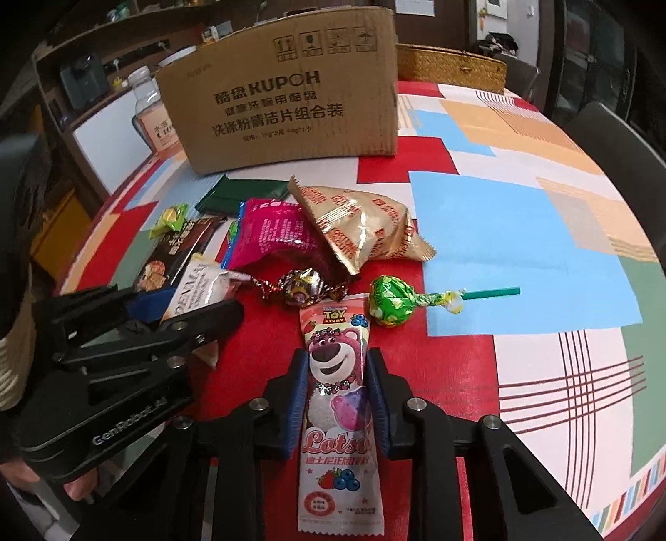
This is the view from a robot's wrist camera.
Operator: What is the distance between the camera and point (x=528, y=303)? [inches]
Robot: ~5.1 in.
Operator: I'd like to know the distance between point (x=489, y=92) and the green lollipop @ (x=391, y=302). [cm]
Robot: ~64.2 cm.
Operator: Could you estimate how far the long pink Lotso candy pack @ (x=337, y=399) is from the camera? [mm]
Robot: ~104 mm.
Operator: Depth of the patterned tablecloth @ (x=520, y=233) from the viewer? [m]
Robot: ~0.161 m.
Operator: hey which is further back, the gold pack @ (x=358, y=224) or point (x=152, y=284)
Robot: Point (x=152, y=284).
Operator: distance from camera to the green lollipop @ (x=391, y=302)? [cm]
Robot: ~12.2 cm.
